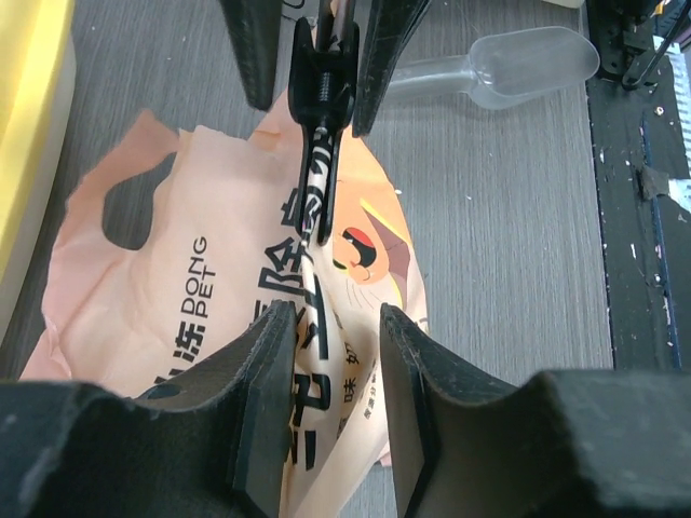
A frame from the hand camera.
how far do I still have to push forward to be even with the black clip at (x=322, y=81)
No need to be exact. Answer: ~6 centimeters
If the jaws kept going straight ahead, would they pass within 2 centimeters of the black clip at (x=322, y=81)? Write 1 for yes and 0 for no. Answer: 0
